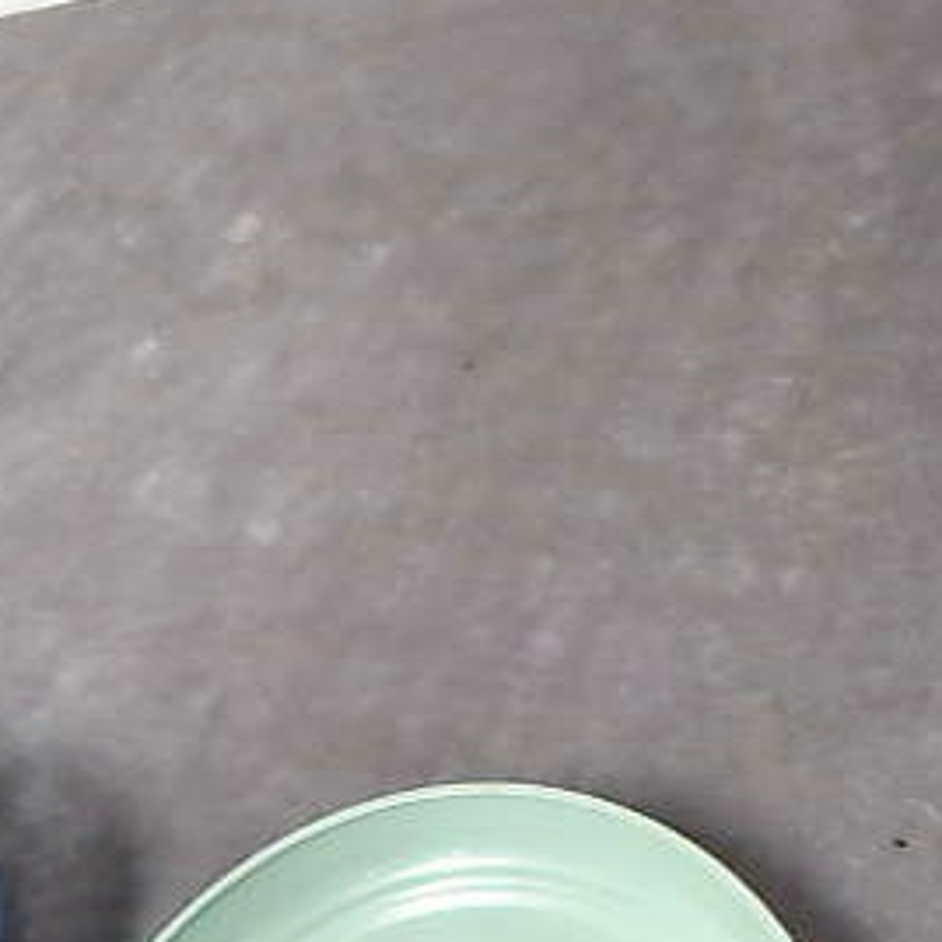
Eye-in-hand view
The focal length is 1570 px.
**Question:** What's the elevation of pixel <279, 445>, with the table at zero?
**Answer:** 0.0 inches

